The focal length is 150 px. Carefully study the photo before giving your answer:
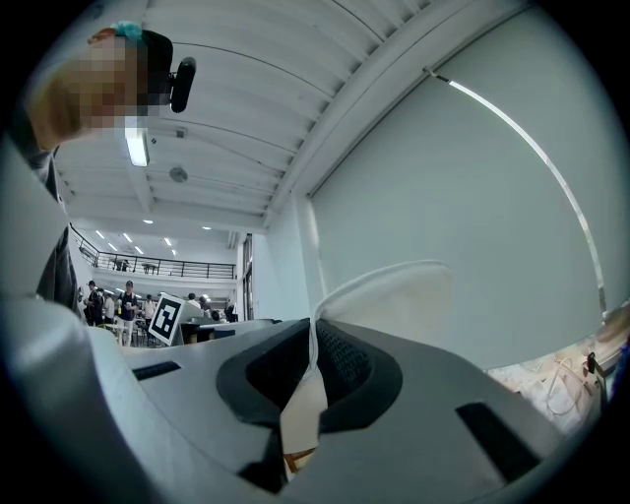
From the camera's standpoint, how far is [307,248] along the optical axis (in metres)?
1.423

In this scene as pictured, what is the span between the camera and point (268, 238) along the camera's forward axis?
92.64 inches

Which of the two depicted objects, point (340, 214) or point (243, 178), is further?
point (243, 178)

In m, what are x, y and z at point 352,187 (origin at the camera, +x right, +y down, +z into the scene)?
(0.315, -0.531, 1.177)

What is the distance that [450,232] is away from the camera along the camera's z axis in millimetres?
585

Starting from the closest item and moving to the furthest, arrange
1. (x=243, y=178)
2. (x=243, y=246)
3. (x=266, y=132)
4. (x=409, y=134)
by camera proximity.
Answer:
(x=409, y=134) → (x=266, y=132) → (x=243, y=178) → (x=243, y=246)

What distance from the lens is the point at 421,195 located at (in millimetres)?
713

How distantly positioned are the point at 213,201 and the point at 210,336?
7.846 ft

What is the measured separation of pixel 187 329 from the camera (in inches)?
5.95

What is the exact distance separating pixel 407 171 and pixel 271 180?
159.6 cm

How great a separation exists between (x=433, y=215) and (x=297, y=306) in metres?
1.289

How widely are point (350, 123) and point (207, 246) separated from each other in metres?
6.899

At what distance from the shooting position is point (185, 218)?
1.754 m

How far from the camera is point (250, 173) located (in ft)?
5.371

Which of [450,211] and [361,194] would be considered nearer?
[450,211]

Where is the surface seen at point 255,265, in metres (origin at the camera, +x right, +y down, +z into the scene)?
(-1.285, 0.317, 3.040)

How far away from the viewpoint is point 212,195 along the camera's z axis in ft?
5.907
